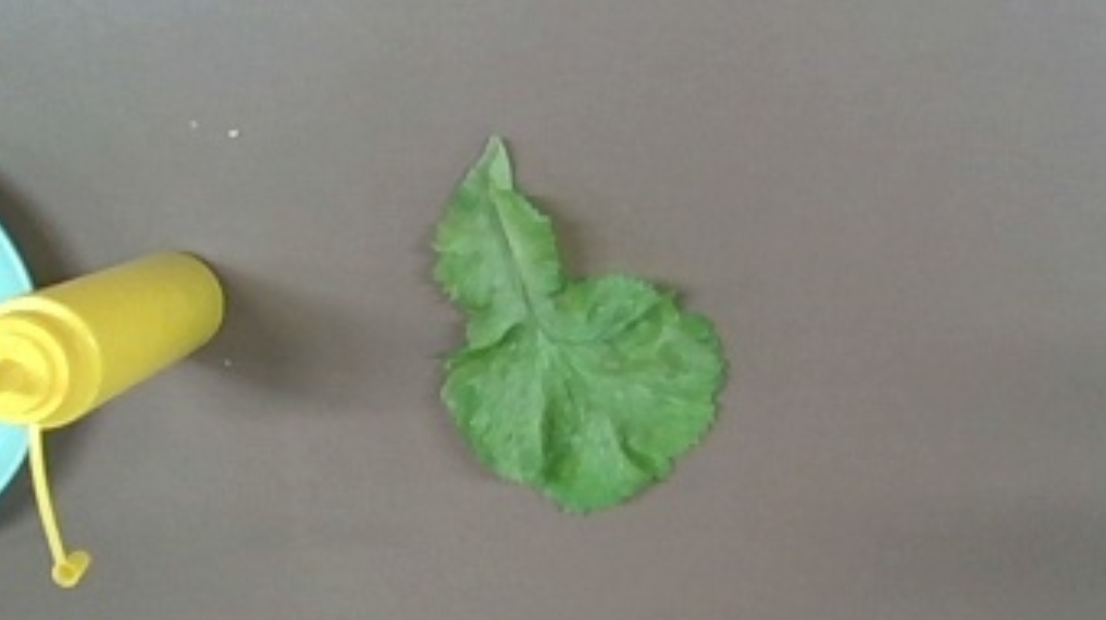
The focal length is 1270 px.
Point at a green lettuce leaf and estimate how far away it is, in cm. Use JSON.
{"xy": [582, 386], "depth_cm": 56.9}
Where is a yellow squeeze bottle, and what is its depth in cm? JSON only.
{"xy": [53, 354], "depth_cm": 42.5}
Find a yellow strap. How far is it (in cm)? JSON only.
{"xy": [66, 566], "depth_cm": 46.8}
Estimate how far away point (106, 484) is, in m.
0.591
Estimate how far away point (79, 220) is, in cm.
56.8
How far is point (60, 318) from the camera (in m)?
0.433
